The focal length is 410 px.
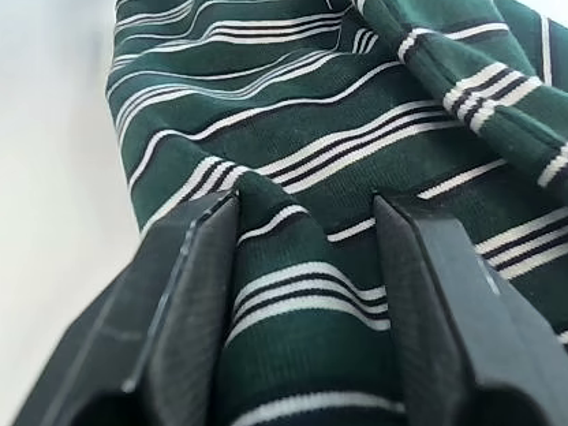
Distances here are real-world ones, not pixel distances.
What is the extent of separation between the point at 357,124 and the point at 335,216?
28 mm

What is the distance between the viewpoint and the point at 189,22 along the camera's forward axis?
0.520 feet

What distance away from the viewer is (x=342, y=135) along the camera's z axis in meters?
0.108

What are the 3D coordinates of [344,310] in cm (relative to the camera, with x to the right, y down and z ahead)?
(1.1, 1.8, 7.8)

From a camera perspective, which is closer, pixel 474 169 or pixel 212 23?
pixel 474 169

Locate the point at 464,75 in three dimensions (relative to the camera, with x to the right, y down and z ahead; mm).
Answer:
(42, -32, 94)

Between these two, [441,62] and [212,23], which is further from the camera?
[212,23]

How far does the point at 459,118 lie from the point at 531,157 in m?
0.019

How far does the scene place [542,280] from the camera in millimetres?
82

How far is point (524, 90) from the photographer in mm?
89

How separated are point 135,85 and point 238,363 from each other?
0.309 feet

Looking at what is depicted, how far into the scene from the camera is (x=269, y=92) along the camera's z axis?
0.125 meters

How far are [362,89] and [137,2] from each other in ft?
0.409

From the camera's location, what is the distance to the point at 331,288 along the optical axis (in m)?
0.080

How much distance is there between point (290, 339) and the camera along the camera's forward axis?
0.239 feet

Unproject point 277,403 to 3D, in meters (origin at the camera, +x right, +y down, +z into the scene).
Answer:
(-0.001, 0.030, 0.068)

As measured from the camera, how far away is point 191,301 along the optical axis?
6.3 cm

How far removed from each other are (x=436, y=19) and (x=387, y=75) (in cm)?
1.9

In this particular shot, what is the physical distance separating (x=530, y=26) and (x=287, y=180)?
0.104 m

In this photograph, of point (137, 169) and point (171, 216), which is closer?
point (171, 216)

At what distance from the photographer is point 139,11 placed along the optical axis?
178mm

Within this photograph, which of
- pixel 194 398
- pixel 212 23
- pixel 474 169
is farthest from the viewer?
pixel 212 23

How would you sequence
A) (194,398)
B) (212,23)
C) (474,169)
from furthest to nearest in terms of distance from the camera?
(212,23)
(474,169)
(194,398)
